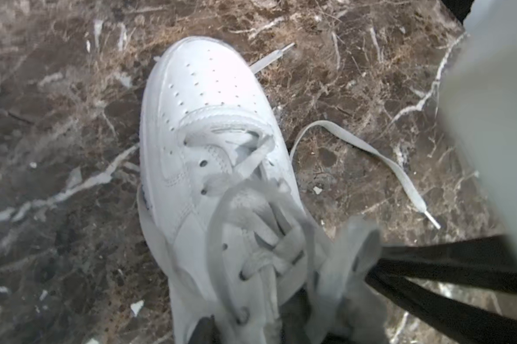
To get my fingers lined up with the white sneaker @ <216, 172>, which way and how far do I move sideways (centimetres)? left: 1.2
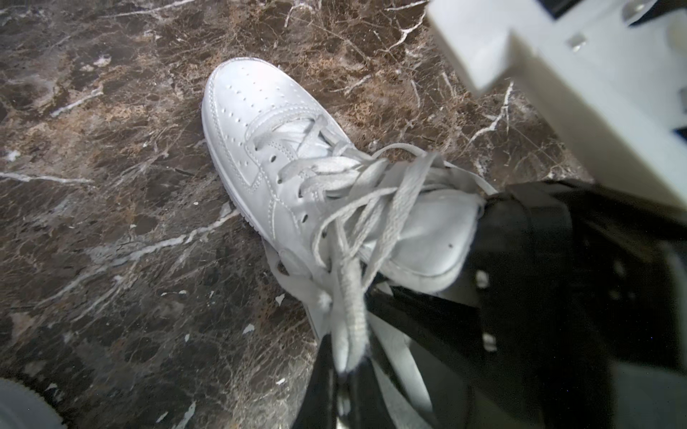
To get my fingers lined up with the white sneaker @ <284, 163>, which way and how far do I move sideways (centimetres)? left: 3.2
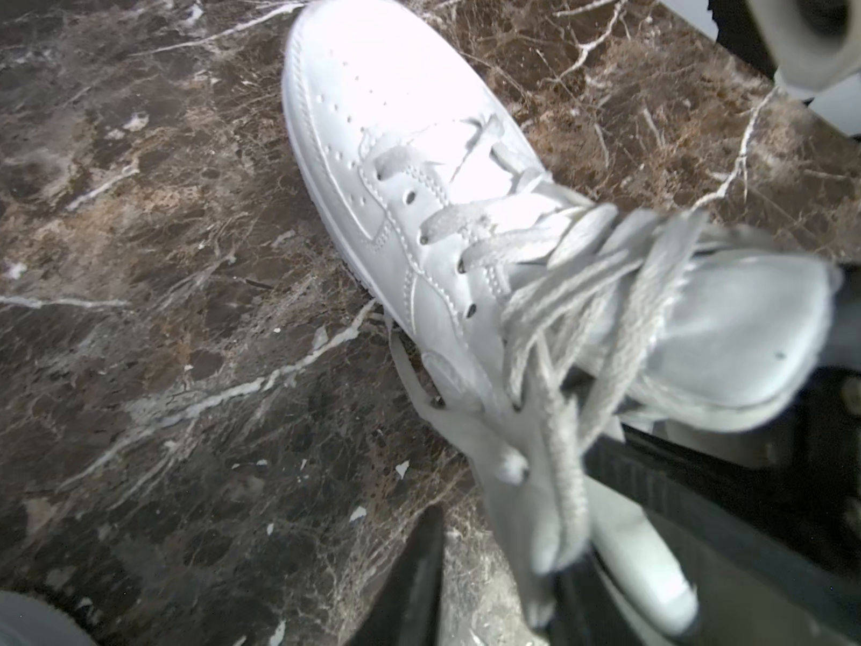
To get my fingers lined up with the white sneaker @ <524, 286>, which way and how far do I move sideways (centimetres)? right: 1.0
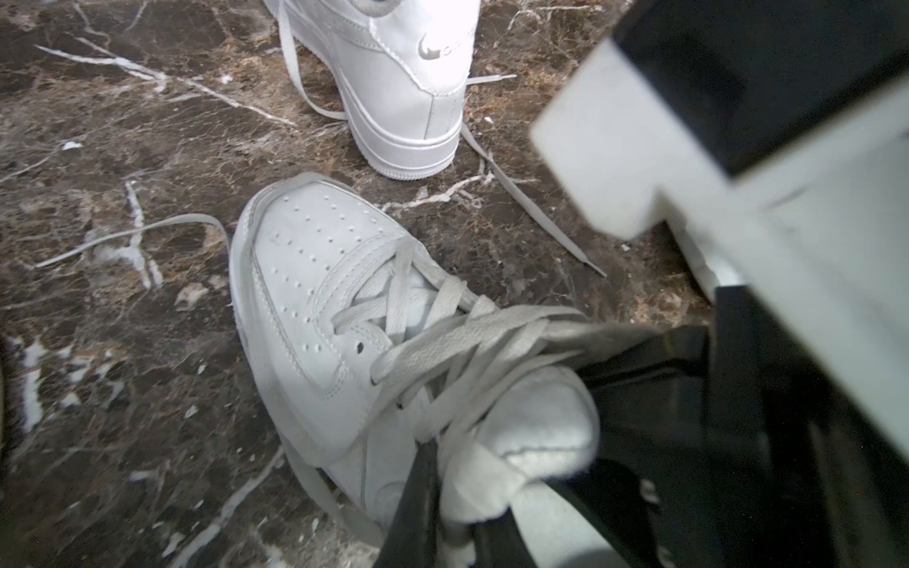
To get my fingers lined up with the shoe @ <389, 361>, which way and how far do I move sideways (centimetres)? left: 2.0
